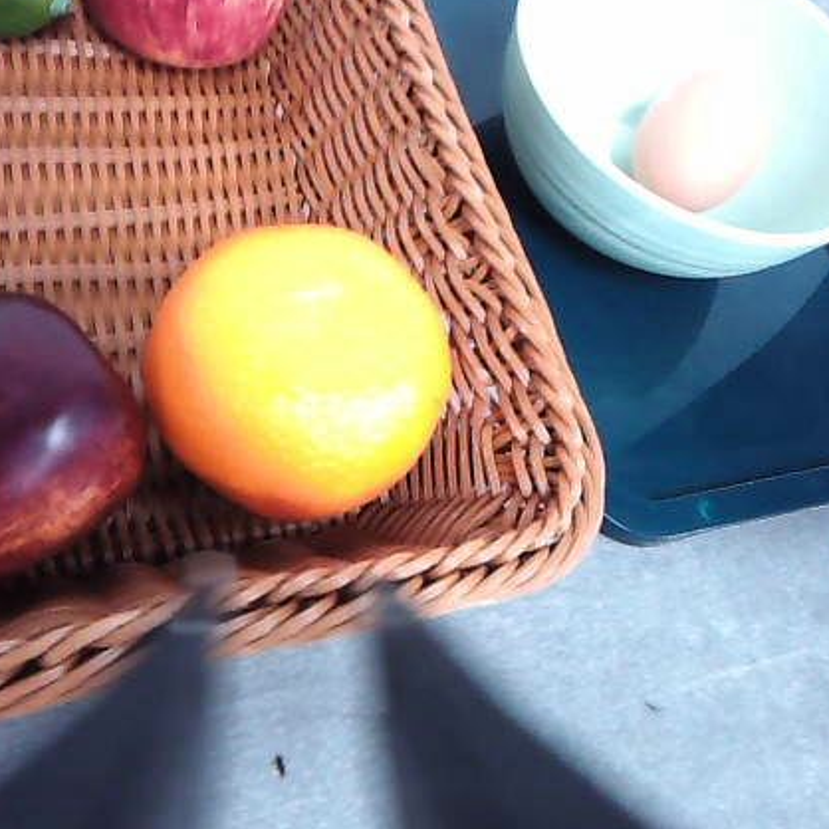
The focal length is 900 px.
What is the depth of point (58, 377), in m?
0.191
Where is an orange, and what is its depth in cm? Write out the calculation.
Pixel: (300, 357)
Opposite edges: (193, 264), (404, 474)
Span in the image = sqrt((404 - 193)**2 + (474 - 264)**2) = 298 px
Physical span ~ 7.3 cm
Depth = focal length * physical span / span in the image = 900 * 7.3 / 298 = 22.0 cm
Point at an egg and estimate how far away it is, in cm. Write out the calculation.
Pixel: (701, 143)
Opposite edges: (664, 96), (748, 180)
Span in the image = sqrt((748 - 664)**2 + (180 - 96)**2) = 119 px
Physical span ~ 4.7 cm
Depth = focal length * physical span / span in the image = 900 * 4.7 / 119 = 35.5 cm
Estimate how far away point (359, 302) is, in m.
0.213
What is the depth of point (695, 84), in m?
0.353
